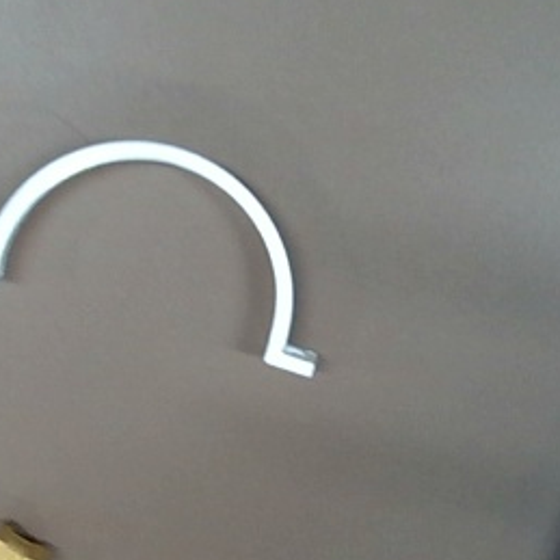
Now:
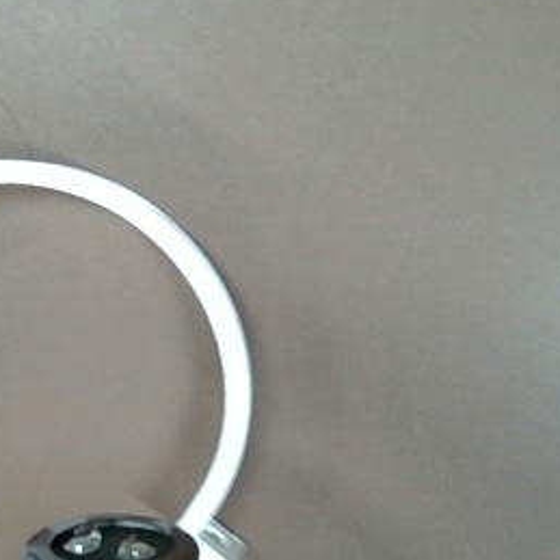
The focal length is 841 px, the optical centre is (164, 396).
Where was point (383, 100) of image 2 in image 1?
[305, 27]
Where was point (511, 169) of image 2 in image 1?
[404, 40]
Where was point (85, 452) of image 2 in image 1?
[190, 332]
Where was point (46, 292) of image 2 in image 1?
[130, 233]
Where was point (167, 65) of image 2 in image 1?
[159, 57]
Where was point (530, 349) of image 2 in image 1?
[461, 154]
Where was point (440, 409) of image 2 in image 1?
[416, 217]
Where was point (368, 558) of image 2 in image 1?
[405, 337]
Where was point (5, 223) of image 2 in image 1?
[88, 197]
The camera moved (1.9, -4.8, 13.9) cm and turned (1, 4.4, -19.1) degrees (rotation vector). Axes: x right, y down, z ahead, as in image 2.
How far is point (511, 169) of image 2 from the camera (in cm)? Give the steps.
Match in image 1: (404, 40)
Lens distortion: small
Without the rotation = (404, 40) rotated by (-1, -4.4, 19.1) degrees = (432, 149)
Shift in x = 432 - 511 = -79 px
Pixels from centre = 432 - 164 = 268 px
Depth = (focal length * move right - pixels from centre * move ahead) / shift = (841 * 1.9 - 268 * 13.9) / (-79) = (1597.9 - 3725.2) / (-79) = -2127.3 / (-79) = 26.9 cm
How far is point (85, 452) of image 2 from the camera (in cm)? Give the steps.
Match in image 1: (190, 332)
Lens distortion: small
Without the rotation = (190, 332) rotated by (-1, -4.4, 19.1) degrees = (144, 348)
Shift in y = 348 - 452 = -104 px
Pixels from centre = 348 - 396 = -48 px
Depth = (focal length * move down - pixels from centre * move ahead) / shift = (841 * (-4.8) - (-48) * 13.9) / (-104) = (-4036.8 - (-667.2)) / (-104) = -3369.6 / (-104) = 32.4 cm
